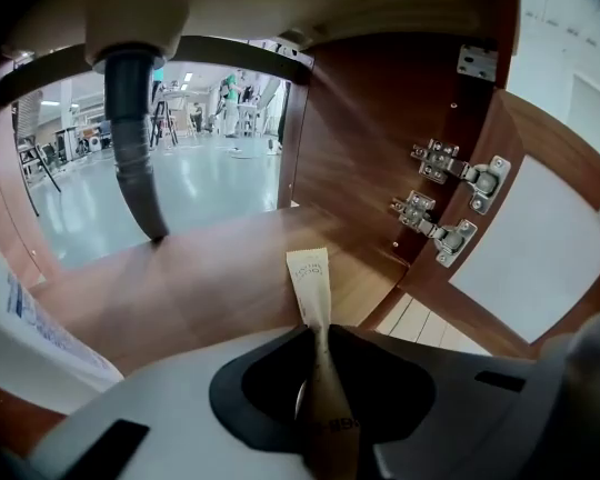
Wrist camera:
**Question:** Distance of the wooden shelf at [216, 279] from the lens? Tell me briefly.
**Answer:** It's 16.7 cm away.

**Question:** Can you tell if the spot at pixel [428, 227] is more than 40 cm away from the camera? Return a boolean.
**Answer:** false

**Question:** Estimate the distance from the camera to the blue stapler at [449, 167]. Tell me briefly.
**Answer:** There isn't a blue stapler in this view.

